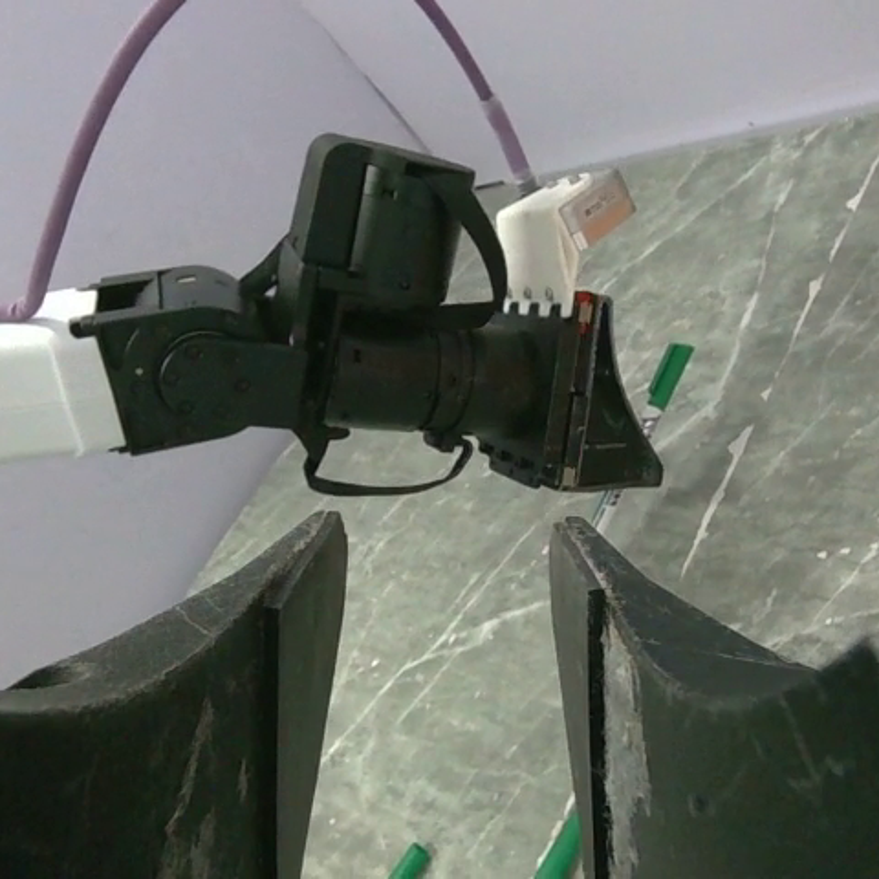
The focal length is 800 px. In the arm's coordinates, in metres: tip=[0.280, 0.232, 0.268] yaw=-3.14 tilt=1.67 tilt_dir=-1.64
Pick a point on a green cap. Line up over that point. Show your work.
Green cap: pixel (672, 365)
Going straight down, the gripper lands: below the image
Offset right in the image ≈ -0.010 m
Offset up in the image ≈ 0.296 m
Image right, in the arm's axes = (cos(yaw), sin(yaw)) = (cos(-3.14), sin(-3.14)) = (-1.000, -0.002)
Image up, in the arm's axes = (-sin(yaw), cos(yaw)) = (0.002, -1.000)
Move = offset right * image right + offset up * image up = -0.010 * (-1.000, -0.002) + 0.296 * (0.002, -1.000) = (0.011, -0.296) m
New position = tip + move = (0.280, 0.232) + (0.011, -0.296) = (0.291, -0.064) m
Distance to move = sqrt(0.011^2 + (-0.296)^2) = 0.296 m
Already lined up (within 0.02 m)? 0.296 >= 0.02, so no
